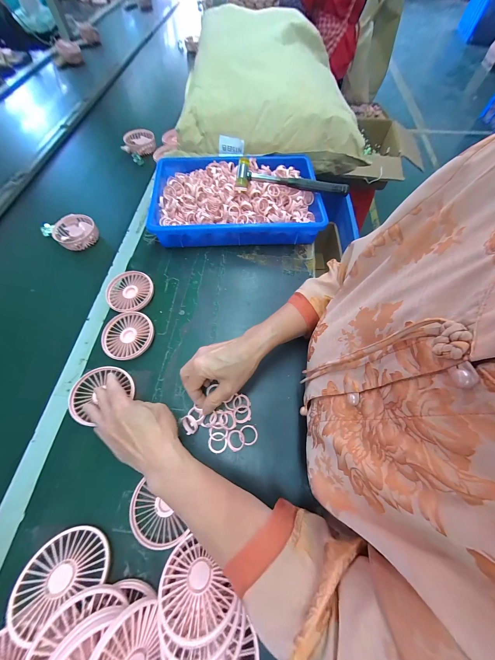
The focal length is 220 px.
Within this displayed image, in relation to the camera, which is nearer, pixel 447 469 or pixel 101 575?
pixel 447 469

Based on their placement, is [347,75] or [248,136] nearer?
[248,136]

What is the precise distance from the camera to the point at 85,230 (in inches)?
20.39

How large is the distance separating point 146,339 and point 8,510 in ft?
0.915

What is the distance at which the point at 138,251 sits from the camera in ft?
1.578

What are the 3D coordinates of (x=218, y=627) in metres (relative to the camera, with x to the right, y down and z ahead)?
(-0.027, 0.283, 0.209)

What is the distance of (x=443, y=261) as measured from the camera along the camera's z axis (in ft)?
0.554

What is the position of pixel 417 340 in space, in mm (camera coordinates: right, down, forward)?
(123, 7, 160)

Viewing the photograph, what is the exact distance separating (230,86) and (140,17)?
63.56 inches

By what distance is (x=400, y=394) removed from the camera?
16.3cm

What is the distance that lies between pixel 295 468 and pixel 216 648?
0.178 meters

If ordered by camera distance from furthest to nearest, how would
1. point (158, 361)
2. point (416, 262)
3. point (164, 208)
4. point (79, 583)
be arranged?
1. point (164, 208)
2. point (158, 361)
3. point (79, 583)
4. point (416, 262)

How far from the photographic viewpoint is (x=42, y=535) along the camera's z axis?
279 mm

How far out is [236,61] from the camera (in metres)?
0.516

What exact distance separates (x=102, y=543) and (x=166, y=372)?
8.60 inches

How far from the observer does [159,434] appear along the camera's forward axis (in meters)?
0.259

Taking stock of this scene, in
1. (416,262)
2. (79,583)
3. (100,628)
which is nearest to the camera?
(416,262)

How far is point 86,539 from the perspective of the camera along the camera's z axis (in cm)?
26.8

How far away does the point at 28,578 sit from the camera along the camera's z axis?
239 millimetres

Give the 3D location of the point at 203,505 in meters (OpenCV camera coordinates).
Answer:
(-0.044, 0.175, 0.219)

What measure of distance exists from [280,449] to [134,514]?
21.1 centimetres

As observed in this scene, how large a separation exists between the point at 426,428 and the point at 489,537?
5.2cm

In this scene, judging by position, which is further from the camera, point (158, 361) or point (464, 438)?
point (158, 361)
